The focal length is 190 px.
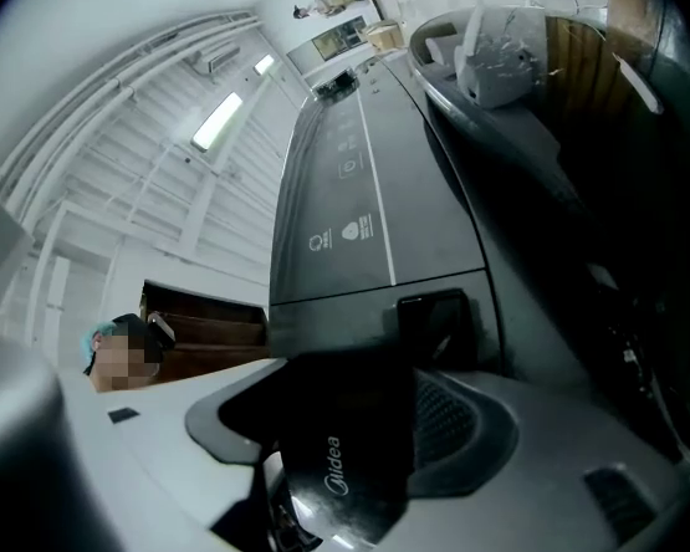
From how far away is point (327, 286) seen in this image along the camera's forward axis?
106mm

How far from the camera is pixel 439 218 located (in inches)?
3.66

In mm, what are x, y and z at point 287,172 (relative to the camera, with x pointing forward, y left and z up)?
(162, 54, 99)

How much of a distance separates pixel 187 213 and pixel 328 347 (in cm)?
217.7

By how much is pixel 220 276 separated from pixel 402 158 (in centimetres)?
186.2

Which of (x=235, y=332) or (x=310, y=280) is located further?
(x=235, y=332)

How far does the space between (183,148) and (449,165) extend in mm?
2250

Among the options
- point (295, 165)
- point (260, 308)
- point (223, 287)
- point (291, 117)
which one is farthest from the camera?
point (291, 117)

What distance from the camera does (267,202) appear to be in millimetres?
2580

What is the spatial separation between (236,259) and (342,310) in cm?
228.0

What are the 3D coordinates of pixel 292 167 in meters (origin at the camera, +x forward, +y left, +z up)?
(0.160, 0.049, 0.103)

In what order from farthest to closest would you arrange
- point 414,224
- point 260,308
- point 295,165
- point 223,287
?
point 260,308 > point 223,287 > point 295,165 > point 414,224

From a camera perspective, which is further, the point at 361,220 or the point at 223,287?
the point at 223,287

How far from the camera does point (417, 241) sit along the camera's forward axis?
0.095 m

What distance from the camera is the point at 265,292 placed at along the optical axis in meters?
2.020

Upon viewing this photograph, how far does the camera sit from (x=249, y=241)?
219.5 cm

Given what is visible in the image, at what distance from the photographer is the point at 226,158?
1721 mm

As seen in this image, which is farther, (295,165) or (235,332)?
(235,332)

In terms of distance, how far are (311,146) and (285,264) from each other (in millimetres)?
118

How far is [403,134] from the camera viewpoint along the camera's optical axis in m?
0.111

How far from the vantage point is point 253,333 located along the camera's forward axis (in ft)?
5.883

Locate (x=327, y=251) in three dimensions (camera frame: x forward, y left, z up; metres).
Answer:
(0.111, 0.010, 0.014)

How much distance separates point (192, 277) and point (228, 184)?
1.337 meters
